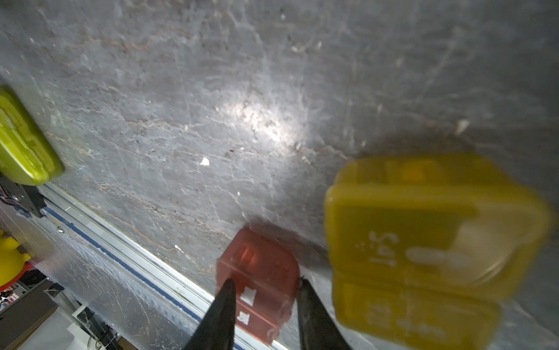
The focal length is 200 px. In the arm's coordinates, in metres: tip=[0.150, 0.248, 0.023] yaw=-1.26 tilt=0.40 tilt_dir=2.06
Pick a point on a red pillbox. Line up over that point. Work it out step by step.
Red pillbox: pixel (260, 272)
Going straight down, the gripper lands at: (270, 287)
Offset right in the image ≈ -0.006 m
Offset up in the image ≈ 0.006 m
Image right, in the arm's axes = (cos(yaw), sin(yaw)) = (cos(-1.26), sin(-1.26)) = (0.306, -0.952)
Image up, in the arm's axes = (-sin(yaw), cos(yaw)) = (0.952, 0.306)
Move = offset right · image right + offset up · image up = -0.006 · (0.306, -0.952) + 0.006 · (0.952, 0.306) = (0.004, 0.008) m
New position = tip + move = (0.150, 0.248) + (0.004, 0.008) = (0.154, 0.256) m
Distance to move = √(0.004² + 0.008²) = 0.009 m
Lined up already (within 0.02 m)? 0.009 < 0.02, so yes
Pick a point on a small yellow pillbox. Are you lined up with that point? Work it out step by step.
Small yellow pillbox: pixel (423, 248)
Going straight down, the gripper lands at: (270, 287)
Offset right in the image ≈ 0.043 m
Offset up in the image ≈ 0.055 m
Image right, in the arm's axes = (cos(yaw), sin(yaw)) = (cos(-1.26), sin(-1.26)) = (0.306, -0.952)
Image up, in the arm's axes = (-sin(yaw), cos(yaw)) = (0.952, 0.306)
Move = offset right · image right + offset up · image up = 0.043 · (0.306, -0.952) + 0.055 · (0.952, 0.306) = (0.066, -0.024) m
New position = tip + move = (0.150, 0.248) + (0.066, -0.024) = (0.216, 0.224) m
Distance to move = √(0.066² + (-0.024)²) = 0.070 m
Lined up (within 0.02 m)? 0.070 ≥ 0.02, so no
